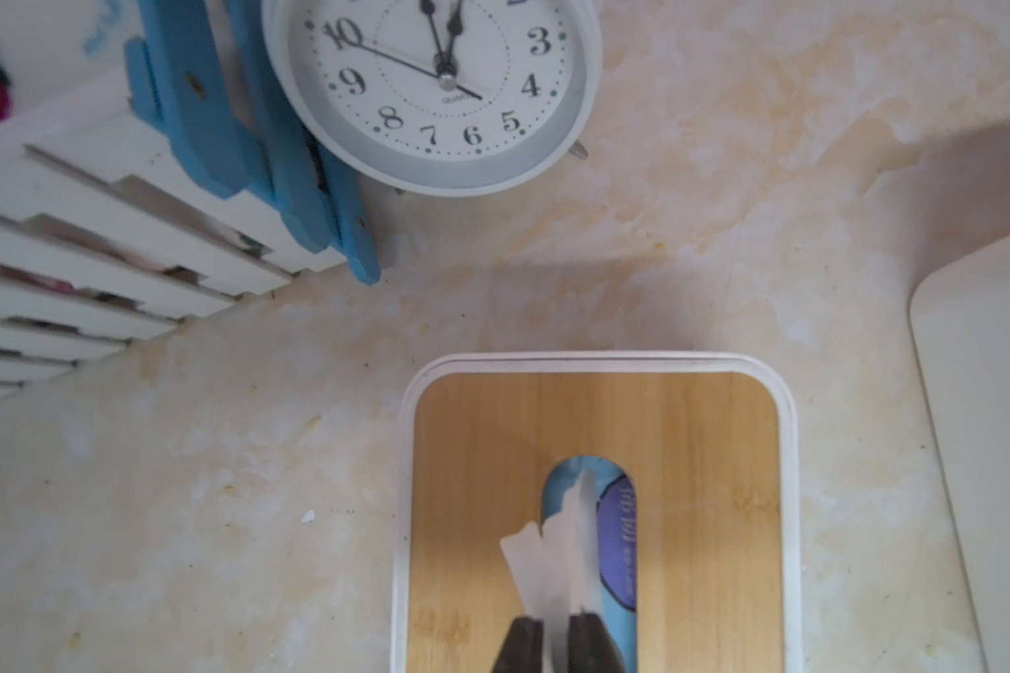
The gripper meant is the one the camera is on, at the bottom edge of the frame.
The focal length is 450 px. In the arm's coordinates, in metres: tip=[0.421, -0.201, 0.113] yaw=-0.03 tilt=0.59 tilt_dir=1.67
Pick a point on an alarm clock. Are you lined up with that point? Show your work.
Alarm clock: at (438, 82)
Going straight down, the gripper lands at: (553, 626)
Error right in the image: about -0.042 m
Error up in the image: about 0.157 m
Image right, in the arm's axes = (cos(yaw), sin(yaw)) = (cos(-0.03), sin(-0.03)) = (1.000, -0.030)
Image up, in the arm's axes = (-sin(yaw), cos(yaw)) = (0.030, 1.000)
Move = error right * image right + error up * image up = -0.042 * (1.000, -0.030) + 0.157 * (0.030, 1.000) = (-0.037, 0.158) m
Goal = tip + move = (0.421, -0.201) + (-0.037, 0.158) = (0.384, -0.043) m
Distance to move = sqrt((-0.037)^2 + 0.158^2) = 0.162 m
Lined up (within 0.02 m)? 0.162 >= 0.02, so no
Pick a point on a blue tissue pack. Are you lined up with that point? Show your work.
Blue tissue pack: at (619, 541)
Going straight down, the gripper lands at: (553, 626)
Error right in the image: about 0.017 m
Error up in the image: about 0.014 m
Image right, in the arm's axes = (cos(yaw), sin(yaw)) = (cos(-0.03), sin(-0.03)) = (1.000, -0.030)
Image up, in the arm's axes = (-sin(yaw), cos(yaw)) = (0.030, 1.000)
Move = error right * image right + error up * image up = 0.017 * (1.000, -0.030) + 0.014 * (0.030, 1.000) = (0.017, 0.013) m
Goal = tip + move = (0.421, -0.201) + (0.017, 0.013) = (0.438, -0.188) m
Distance to move = sqrt(0.017^2 + 0.013^2) = 0.021 m
Lined up (within 0.02 m)? 0.021 >= 0.02, so no
